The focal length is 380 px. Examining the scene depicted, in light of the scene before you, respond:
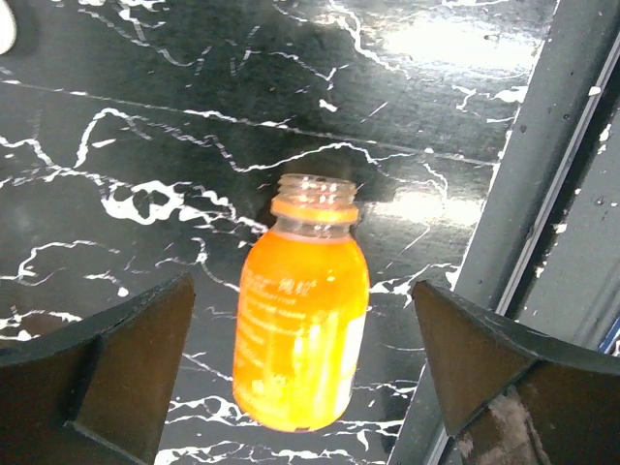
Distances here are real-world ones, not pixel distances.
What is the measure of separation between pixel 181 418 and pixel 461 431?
23.3 centimetres

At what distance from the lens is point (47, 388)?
6.8 cm

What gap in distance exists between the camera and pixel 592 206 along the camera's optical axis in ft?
0.645

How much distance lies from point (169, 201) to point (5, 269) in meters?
0.117

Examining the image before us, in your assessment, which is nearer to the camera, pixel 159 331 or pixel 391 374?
pixel 159 331

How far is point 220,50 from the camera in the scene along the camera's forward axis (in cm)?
17.1

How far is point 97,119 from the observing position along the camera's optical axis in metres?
0.185

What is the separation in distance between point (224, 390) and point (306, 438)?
0.246 feet

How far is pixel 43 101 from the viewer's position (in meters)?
0.182

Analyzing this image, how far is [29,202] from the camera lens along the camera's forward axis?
0.206 metres

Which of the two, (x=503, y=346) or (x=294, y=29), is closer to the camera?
(x=503, y=346)

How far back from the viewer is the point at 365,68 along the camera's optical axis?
172 mm

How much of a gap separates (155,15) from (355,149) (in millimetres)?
109

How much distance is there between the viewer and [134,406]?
0.101 meters

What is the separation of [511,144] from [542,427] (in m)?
0.155

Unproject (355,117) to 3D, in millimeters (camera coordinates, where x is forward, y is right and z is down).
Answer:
(182, 21, -57)

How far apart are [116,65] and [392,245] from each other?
0.165 metres

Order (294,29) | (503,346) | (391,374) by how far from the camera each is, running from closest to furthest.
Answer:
(503,346), (294,29), (391,374)

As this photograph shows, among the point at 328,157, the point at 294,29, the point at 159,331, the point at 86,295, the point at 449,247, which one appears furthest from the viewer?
the point at 86,295

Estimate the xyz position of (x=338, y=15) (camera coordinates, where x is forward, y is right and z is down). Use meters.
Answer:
(0.163, 0.012, -0.096)

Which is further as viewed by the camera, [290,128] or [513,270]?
[513,270]

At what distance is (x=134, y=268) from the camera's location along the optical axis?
0.222m

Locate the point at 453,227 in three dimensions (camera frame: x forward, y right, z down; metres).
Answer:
(0.205, 0.078, -0.005)
